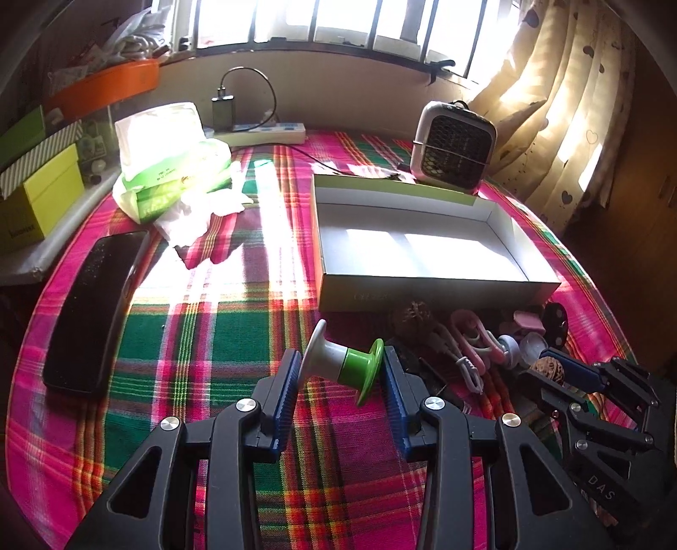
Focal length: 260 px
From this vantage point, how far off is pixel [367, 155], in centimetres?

41.6 cm.

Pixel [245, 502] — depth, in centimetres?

4.0 cm.

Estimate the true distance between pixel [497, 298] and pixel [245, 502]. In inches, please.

8.5 in.

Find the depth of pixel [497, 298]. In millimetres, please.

187 mm.

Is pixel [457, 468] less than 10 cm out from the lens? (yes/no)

Yes.

